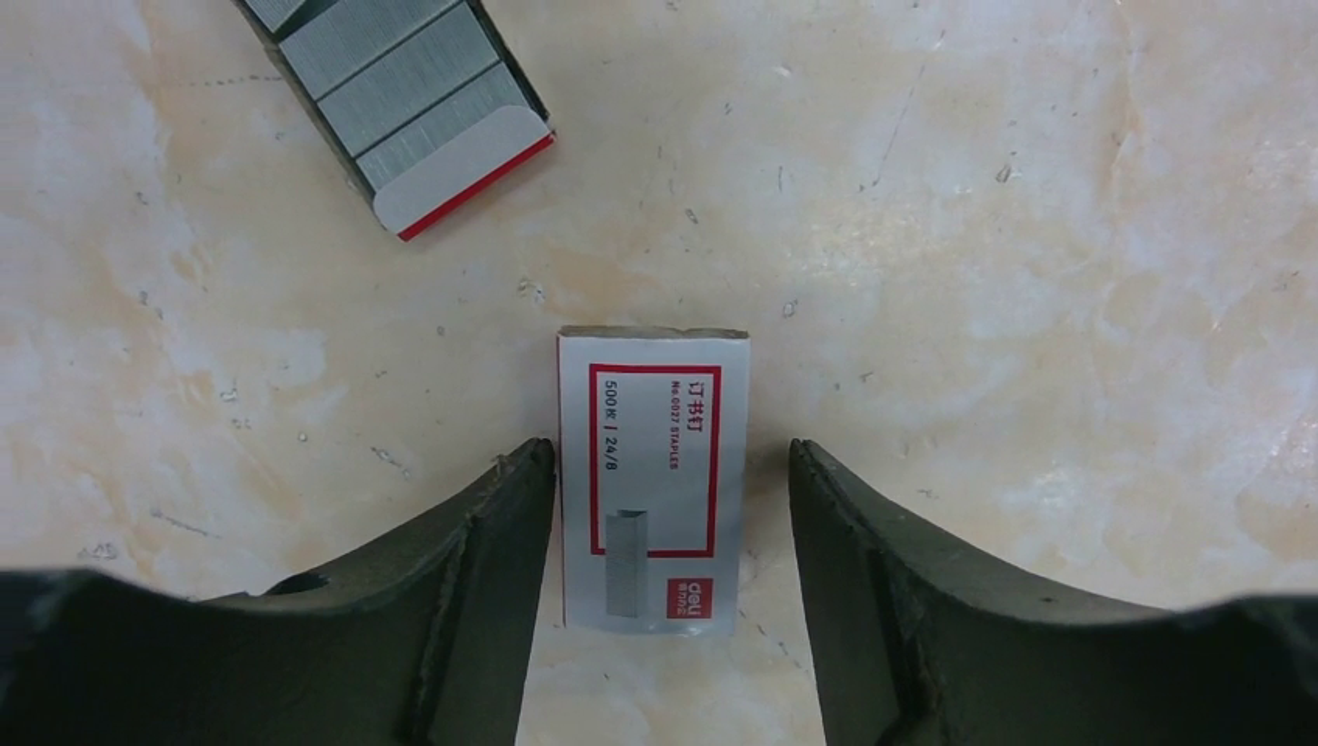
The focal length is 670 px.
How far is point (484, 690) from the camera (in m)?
0.093
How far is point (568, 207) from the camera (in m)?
0.142
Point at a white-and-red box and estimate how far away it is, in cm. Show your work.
Position in the image: (652, 381)
Opposite edges: (561, 478), (742, 482)
Apparent size = √((742 - 561)² + (482 - 478)²) = 181 px
Actual size ≈ 3.8 cm
Distance = focal length × actual size / apparent size = 670 × 3.8 / 181 = 14.1 cm
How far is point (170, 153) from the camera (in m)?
0.143
